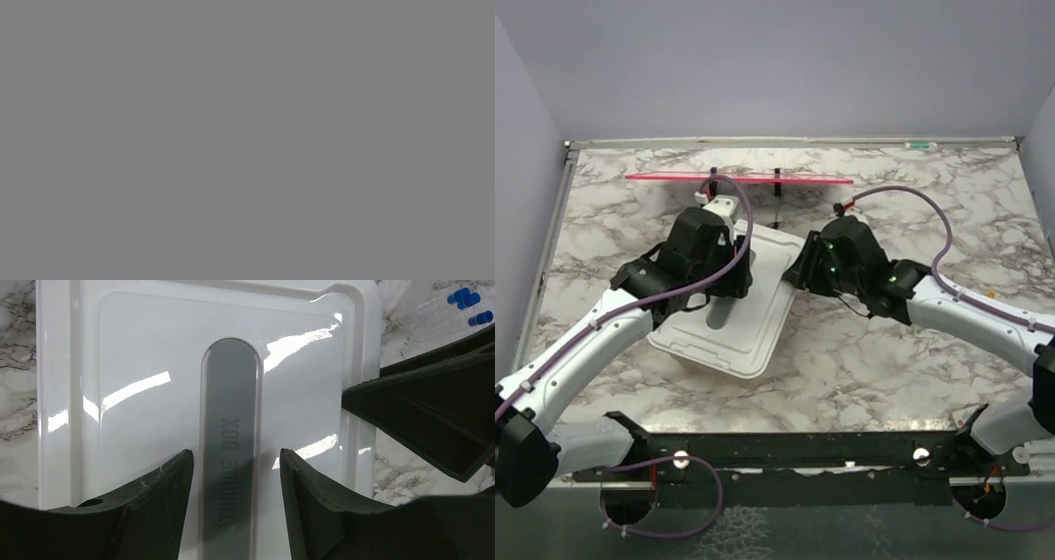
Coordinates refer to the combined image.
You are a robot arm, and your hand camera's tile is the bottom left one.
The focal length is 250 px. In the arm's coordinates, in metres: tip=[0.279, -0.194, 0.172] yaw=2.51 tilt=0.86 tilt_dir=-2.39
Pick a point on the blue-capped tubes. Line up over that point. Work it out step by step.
Blue-capped tubes: at (470, 300)
Spot straight below the gripper: (236, 454)
Error right in the image ≈ 0.267 m
Error up in the image ≈ 0.146 m
Image right, in the arm's axes = (cos(yaw), sin(yaw)) = (cos(2.51), sin(2.51)) = (-0.807, 0.590)
Image up, in the arm's axes = (-sin(yaw), cos(yaw)) = (-0.590, -0.807)
Move = error right · image right + error up · image up = 0.267 · (-0.807, 0.590) + 0.146 · (-0.590, -0.807) = (-0.302, 0.040) m
New position = tip + move = (0.279, -0.194) + (-0.302, 0.040) = (-0.023, -0.154) m
Length of the move = √((-0.302)² + 0.040²) = 0.305 m
Lined up before the move (within 0.02 m)? 0.305 ≥ 0.02, so no
